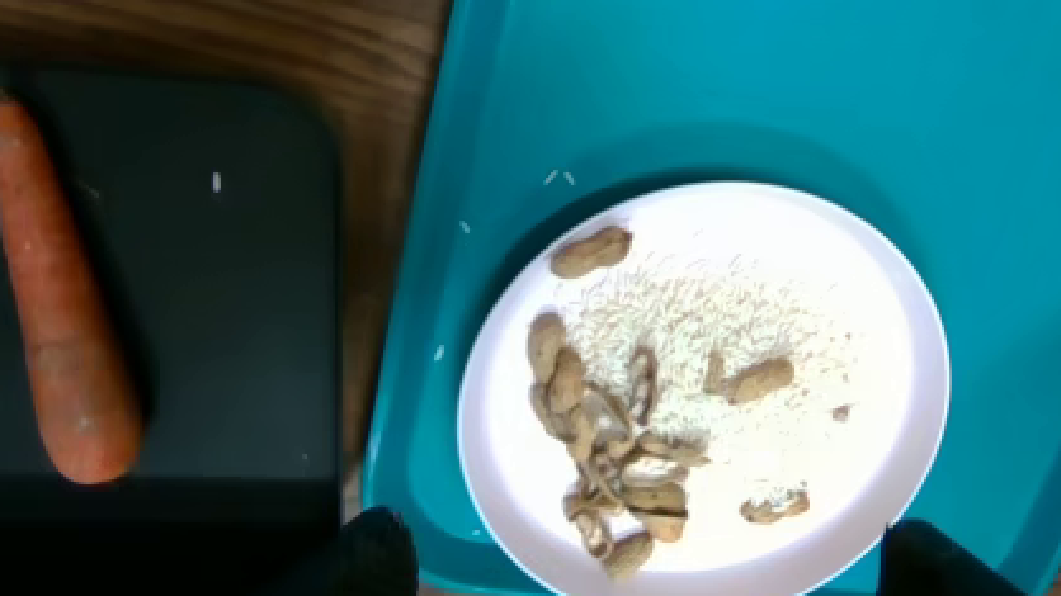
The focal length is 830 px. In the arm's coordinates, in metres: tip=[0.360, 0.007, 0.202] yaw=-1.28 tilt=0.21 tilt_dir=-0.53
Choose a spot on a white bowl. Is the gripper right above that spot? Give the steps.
White bowl: pixel (739, 566)
Going straight down, the gripper lands at: (555, 178)
Gap right in the picture ≈ 0.074 m
Gap up in the picture ≈ -0.168 m
Picture right, in the arm's axes = (cos(yaw), sin(yaw)) = (cos(-1.28), sin(-1.28)) = (0.287, -0.958)
Picture up, in the arm's axes = (-sin(yaw), cos(yaw)) = (0.958, 0.287)
Move = gap right * picture right + gap up * picture up = 0.074 * (0.287, -0.958) + (-0.168) * (0.958, 0.287) = (-0.140, -0.119) m
Goal = tip + move = (0.360, 0.007) + (-0.140, -0.119) = (0.220, -0.112) m
Distance to move = sqrt((-0.140)^2 + (-0.119)^2) = 0.184 m
Lined up (within 0.02 m)? 0.184 >= 0.02, so no
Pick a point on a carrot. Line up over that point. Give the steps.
Carrot: pixel (85, 401)
Going straight down, the gripper lands at: (555, 178)
Gap right in the picture ≈ -0.154 m
Gap up in the picture ≈ -0.065 m
Picture right, in the arm's axes = (cos(yaw), sin(yaw)) = (cos(-1.28), sin(-1.28)) = (0.287, -0.958)
Picture up, in the arm's axes = (-sin(yaw), cos(yaw)) = (0.958, 0.287)
Move = gap right * picture right + gap up * picture up = -0.154 * (0.287, -0.958) + (-0.065) * (0.958, 0.287) = (-0.106, 0.129) m
Goal = tip + move = (0.360, 0.007) + (-0.106, 0.129) = (0.254, 0.136) m
Distance to move = sqrt((-0.106)^2 + 0.129^2) = 0.167 m
Already lined up (within 0.02 m)? 0.167 >= 0.02, so no
